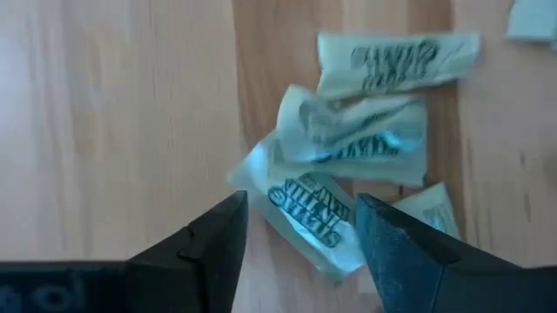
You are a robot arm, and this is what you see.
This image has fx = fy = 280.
Relative to the gripper, the pale green sachet located at column 372, row 64 is on the right.
Along the tool axis, the pale green sachet located at column 372, row 64 sits beyond the tool tip by 0.6 inches.
